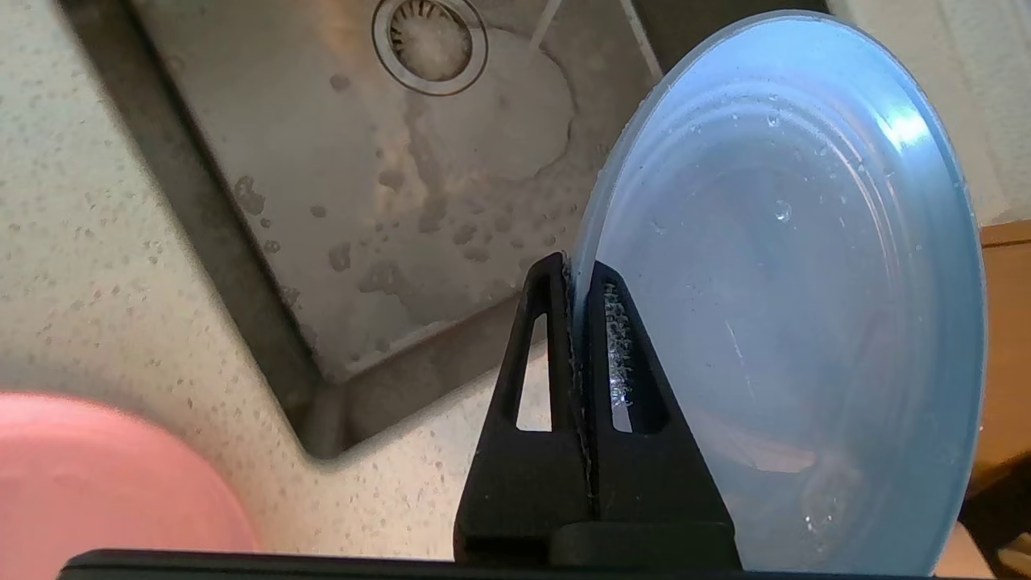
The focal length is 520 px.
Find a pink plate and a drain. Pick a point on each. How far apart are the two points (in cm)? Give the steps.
Pink plate: pixel (109, 486), depth ≈ 22.5 cm
Drain: pixel (428, 31), depth ≈ 52.8 cm
Gap across the image ≈ 36.3 cm
Depth gap = 52.8 − 22.5 = 30.3 cm
Total distance = √(gap across the image² + depth gap²) = √(36.3² + 30.3²) = 47.3 cm
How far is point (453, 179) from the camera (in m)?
0.53
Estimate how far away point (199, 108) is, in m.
0.45
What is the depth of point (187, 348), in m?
0.25
